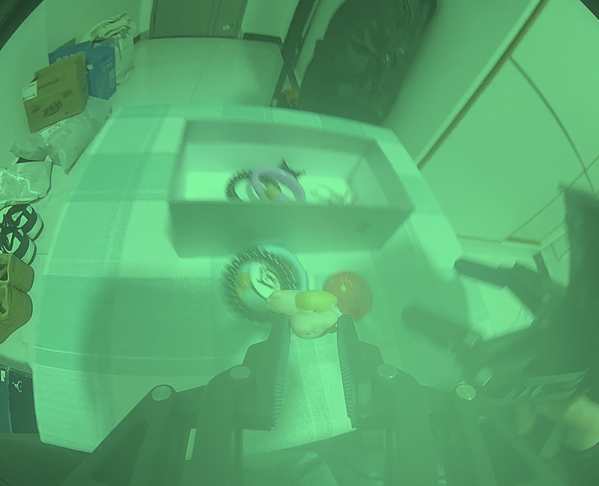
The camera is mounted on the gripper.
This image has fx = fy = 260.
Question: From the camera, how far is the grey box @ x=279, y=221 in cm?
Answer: It's roughly 17.3 cm from the lens.

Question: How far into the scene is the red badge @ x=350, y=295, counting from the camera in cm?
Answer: Approximately 19.8 cm.

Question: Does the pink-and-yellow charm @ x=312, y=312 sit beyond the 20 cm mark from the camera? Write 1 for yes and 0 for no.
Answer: 0

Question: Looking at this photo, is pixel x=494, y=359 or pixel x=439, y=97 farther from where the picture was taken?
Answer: Pixel x=439, y=97, by depth.

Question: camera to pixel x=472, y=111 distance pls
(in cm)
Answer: I'd estimate 35.8 cm.

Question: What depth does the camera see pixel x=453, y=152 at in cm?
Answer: That's 45.4 cm.

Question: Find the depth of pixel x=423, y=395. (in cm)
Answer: Roughly 6.5 cm.

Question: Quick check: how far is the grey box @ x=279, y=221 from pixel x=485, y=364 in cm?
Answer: About 15.0 cm.

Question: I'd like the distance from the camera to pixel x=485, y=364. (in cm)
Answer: Close to 9.4 cm.

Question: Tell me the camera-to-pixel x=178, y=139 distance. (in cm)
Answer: I'd say 25.6 cm.

